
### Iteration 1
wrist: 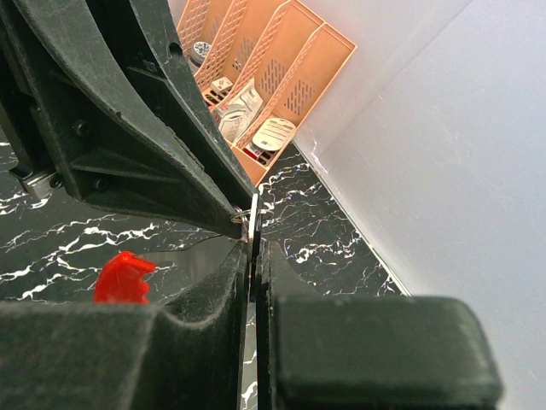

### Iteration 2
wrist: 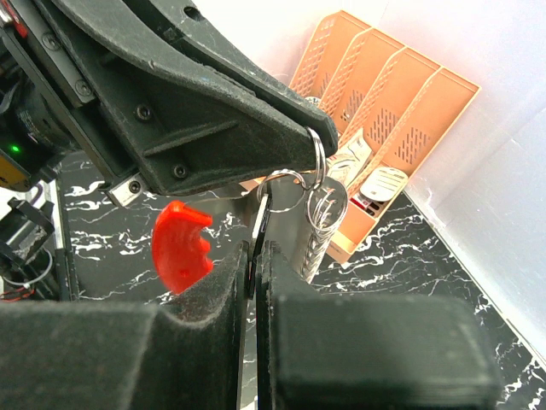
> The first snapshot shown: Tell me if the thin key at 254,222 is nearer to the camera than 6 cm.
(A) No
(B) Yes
(A) No
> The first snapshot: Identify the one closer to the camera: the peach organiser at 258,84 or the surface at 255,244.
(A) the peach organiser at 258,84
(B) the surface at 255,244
(B) the surface at 255,244
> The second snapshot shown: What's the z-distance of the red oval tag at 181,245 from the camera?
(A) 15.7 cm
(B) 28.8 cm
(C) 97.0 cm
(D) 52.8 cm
(A) 15.7 cm
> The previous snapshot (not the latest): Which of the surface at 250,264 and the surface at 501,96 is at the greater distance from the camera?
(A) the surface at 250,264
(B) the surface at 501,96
(B) the surface at 501,96
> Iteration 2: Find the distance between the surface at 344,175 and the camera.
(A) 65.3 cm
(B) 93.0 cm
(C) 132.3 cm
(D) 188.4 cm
(A) 65.3 cm
